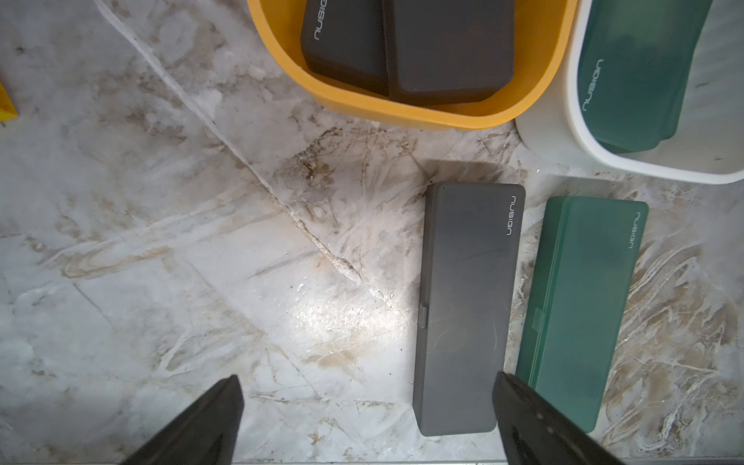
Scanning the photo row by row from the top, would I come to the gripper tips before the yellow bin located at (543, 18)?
No.
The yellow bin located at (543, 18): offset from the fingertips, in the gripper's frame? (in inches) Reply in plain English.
The fingertips will meet the yellow bin located at (543, 18) after a gripper-frame move of 3.9 inches to the right, 5.0 inches up and 4.7 inches forward.
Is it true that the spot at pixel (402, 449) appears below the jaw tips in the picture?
Yes.
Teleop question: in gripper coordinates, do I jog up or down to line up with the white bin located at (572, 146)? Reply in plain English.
To aim directly at the white bin located at (572, 146), the end effector must shift, in its own frame, up.
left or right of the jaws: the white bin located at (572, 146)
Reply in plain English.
In this image, the white bin located at (572, 146) sits on the gripper's right.
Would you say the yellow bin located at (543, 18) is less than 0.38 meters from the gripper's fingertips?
yes
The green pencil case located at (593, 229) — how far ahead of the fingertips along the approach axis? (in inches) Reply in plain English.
Measured along the approach axis, the fingertips are short of the green pencil case located at (593, 229) by 4.8 inches.
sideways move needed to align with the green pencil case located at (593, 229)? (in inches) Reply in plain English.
The side offset from the fingertips to the green pencil case located at (593, 229) works out to 6.9 inches to the right.
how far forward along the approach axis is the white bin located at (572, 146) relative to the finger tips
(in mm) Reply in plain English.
The forward offset of the white bin located at (572, 146) from the gripper's fingertips along the gripper's pointing direction is 102 millimeters.
